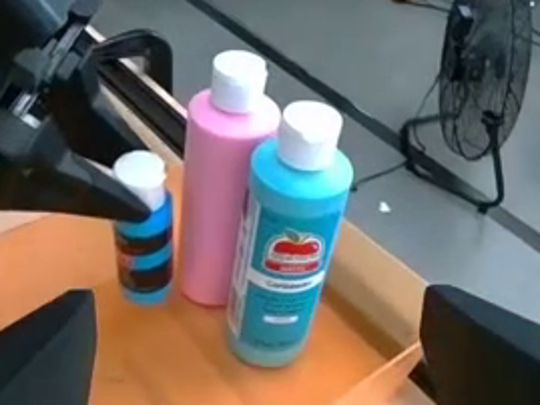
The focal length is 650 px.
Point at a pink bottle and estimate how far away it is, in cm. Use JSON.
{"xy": [233, 115], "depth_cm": 33.1}
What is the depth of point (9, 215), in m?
0.462
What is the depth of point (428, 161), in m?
2.017
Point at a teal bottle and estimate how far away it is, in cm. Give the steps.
Pixel: (302, 167)
Endpoints: (240, 226), (336, 241)
Span in pixels = √((336 − 240)² + (241 − 226)²) = 97 px
Real span ≈ 4.8 cm
Distance from the camera = focal length × real span / span in pixels = 650 × 4.8 / 97 = 32.2 cm
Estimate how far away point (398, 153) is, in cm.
205.2
